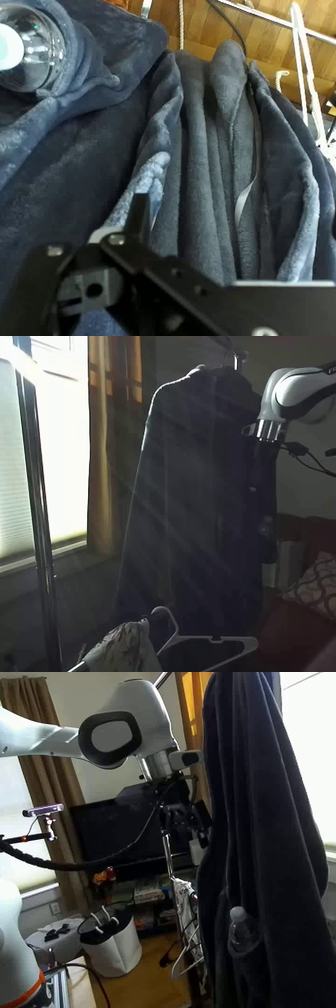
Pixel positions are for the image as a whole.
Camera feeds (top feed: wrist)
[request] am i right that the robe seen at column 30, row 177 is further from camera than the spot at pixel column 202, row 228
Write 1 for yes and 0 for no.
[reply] 0
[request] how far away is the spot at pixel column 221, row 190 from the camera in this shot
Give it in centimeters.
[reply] Roughly 38.9 cm.
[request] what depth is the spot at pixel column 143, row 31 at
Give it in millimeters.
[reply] Roughly 573 mm.
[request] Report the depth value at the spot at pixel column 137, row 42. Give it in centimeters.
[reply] Roughly 53.6 cm.
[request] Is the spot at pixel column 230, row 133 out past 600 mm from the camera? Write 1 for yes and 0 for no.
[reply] 0
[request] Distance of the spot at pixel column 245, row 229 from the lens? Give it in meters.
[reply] Roughly 0.362 m.
